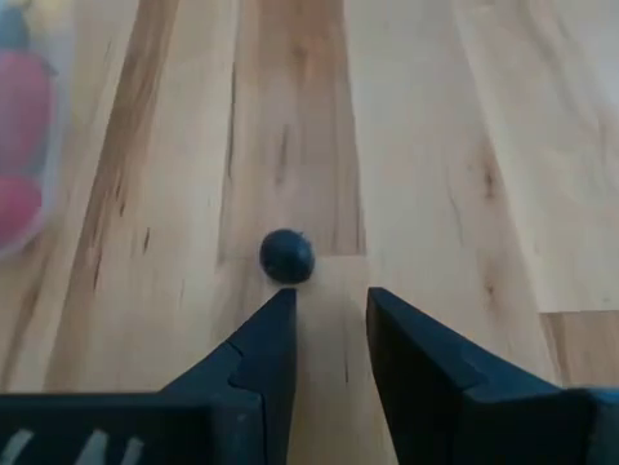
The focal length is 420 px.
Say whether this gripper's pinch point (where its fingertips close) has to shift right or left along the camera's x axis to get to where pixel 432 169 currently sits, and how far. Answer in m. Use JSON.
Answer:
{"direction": "right", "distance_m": 0.035}

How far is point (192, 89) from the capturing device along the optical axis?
0.162 m

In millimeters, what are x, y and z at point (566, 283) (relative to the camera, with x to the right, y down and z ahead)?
(75, 15, 125)

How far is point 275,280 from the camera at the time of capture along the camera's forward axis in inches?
4.86

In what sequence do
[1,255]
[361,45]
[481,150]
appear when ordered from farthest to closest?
[361,45]
[481,150]
[1,255]

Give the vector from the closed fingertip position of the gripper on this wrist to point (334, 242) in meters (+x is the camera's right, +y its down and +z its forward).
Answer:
(0.001, -0.016, 0.022)

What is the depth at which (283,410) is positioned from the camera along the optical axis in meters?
0.079

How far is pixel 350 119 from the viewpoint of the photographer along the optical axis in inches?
6.11

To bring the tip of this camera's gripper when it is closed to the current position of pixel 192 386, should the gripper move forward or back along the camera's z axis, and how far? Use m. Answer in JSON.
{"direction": "back", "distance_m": 0.050}

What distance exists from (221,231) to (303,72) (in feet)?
0.248

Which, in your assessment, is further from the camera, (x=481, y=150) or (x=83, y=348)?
(x=481, y=150)

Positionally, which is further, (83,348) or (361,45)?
(361,45)

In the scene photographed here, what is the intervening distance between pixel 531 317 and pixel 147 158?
13.2cm

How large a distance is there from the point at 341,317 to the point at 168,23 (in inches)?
5.84

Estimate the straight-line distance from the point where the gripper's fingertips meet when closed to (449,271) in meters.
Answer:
0.040

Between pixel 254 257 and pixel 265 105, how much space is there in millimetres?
64

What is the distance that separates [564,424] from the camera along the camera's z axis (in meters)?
0.039

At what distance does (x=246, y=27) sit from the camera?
0.588 feet

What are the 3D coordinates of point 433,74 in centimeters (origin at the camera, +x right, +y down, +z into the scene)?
(4.8, -6.2, 16.5)

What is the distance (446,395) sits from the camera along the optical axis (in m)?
0.062

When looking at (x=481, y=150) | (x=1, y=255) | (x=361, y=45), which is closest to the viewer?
(x=1, y=255)

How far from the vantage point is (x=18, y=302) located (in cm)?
12.2

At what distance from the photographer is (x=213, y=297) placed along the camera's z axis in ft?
0.400

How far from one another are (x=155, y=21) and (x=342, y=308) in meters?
0.150

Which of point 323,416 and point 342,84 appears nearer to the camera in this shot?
point 323,416

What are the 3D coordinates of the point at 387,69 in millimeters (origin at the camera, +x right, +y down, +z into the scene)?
(31, -65, 167)

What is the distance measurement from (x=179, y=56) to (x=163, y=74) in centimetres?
1.2
